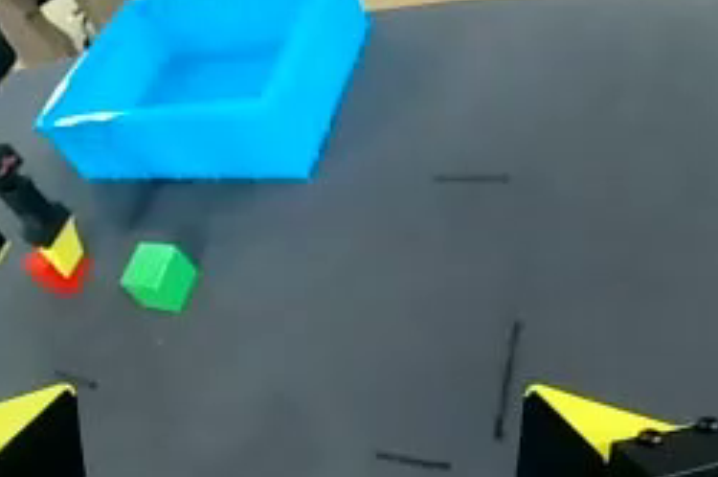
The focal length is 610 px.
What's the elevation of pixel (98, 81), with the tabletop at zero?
5.3 cm
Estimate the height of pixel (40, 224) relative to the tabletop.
8.1 cm
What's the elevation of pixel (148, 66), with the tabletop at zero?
2.1 cm
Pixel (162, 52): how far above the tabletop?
1.8 cm
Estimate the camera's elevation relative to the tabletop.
26.5 cm
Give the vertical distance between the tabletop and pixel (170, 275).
2.1 cm
